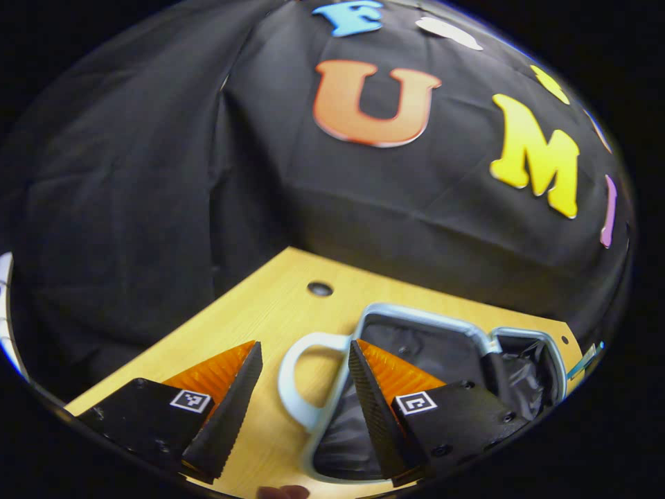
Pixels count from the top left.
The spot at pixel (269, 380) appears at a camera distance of 19 cm.
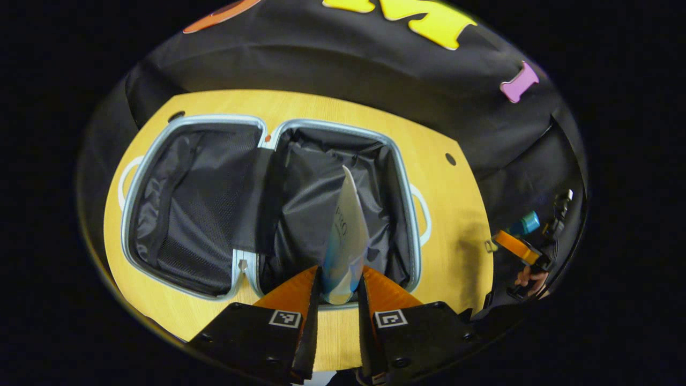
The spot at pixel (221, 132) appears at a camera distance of 22 cm.
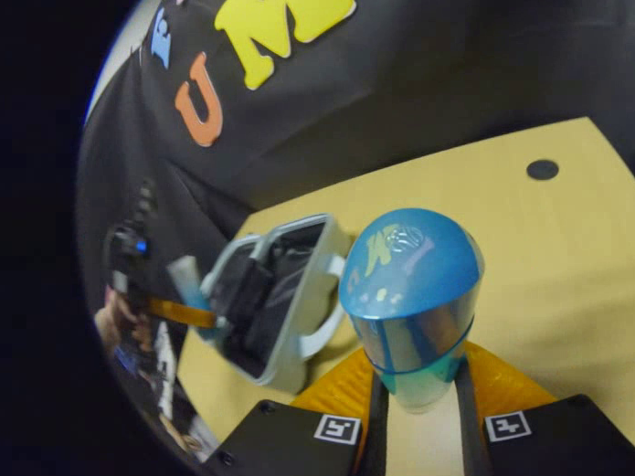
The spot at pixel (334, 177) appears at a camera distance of 81 cm.
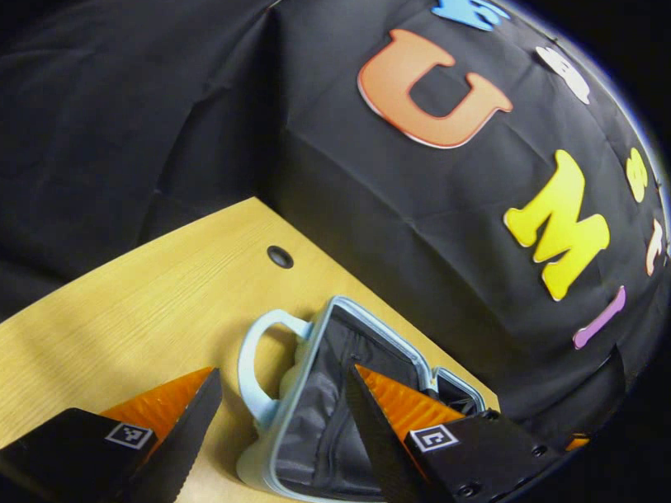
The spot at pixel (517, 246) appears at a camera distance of 49 cm.
